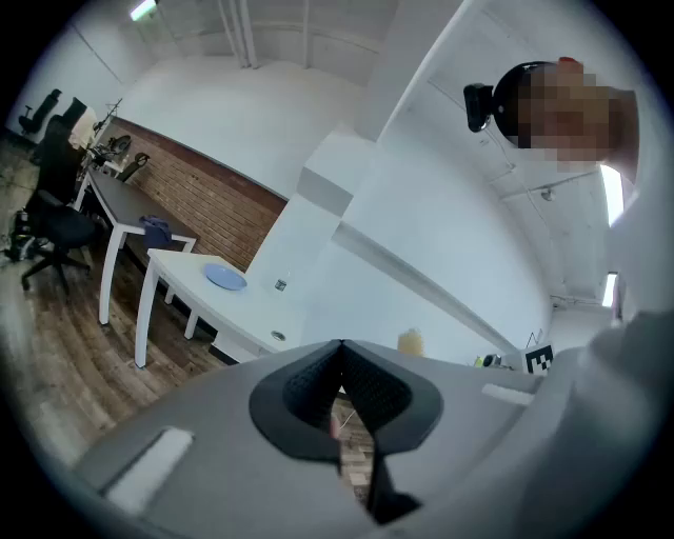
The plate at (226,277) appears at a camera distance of 79.1 centimeters.
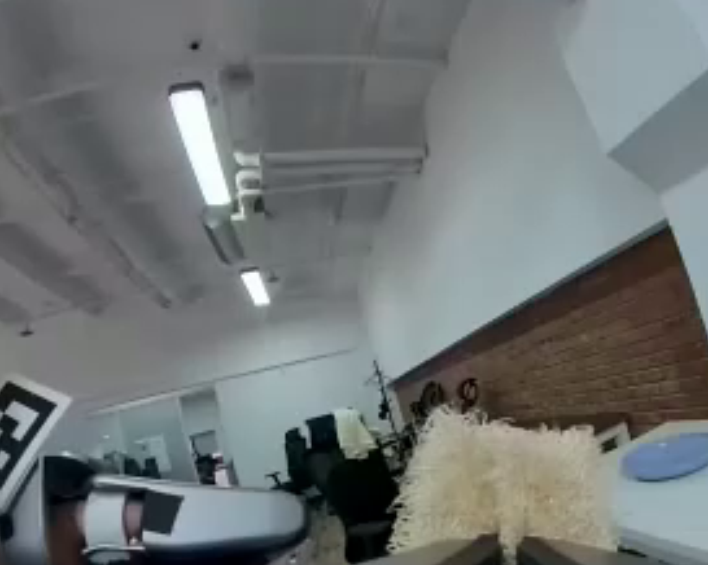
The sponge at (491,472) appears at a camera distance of 10.6 centimeters.
